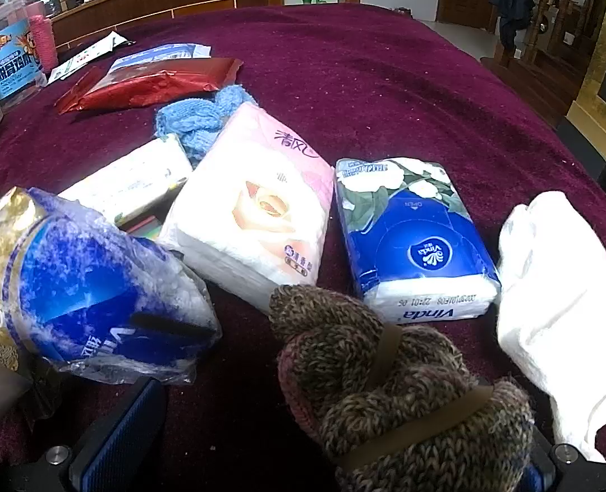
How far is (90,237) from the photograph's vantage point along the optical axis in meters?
0.066

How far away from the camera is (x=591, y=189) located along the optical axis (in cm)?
17.1

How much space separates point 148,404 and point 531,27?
347.5 cm

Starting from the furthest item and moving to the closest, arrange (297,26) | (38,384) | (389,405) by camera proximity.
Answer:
(297,26) > (38,384) > (389,405)

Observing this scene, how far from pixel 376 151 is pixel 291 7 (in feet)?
1.446

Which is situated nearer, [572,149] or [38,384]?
[38,384]

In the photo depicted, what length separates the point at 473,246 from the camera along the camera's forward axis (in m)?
0.117

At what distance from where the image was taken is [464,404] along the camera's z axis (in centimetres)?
5.9

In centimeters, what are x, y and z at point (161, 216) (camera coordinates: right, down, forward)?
(-5.9, -1.3, 13.5)

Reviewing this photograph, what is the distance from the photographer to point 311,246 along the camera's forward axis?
12.2 centimetres

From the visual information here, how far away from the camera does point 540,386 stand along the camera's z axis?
0.085 m

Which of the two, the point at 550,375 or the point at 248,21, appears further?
the point at 248,21

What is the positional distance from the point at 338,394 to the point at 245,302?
0.217ft

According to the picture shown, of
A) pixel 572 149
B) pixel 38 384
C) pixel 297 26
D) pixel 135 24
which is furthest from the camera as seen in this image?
pixel 572 149

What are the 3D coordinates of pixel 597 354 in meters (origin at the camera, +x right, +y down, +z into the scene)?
(0.102, 0.035, 0.081)

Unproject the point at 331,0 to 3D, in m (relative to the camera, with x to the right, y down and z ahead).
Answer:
(0.097, -0.909, 1.031)

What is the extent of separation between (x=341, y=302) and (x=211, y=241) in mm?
43

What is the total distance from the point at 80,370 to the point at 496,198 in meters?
0.204

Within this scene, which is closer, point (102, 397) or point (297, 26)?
point (102, 397)

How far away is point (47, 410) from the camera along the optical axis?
8.9cm

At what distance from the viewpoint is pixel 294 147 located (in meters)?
0.144

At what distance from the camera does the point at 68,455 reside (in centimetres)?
5.8

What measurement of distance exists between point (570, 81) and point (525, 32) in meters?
0.814
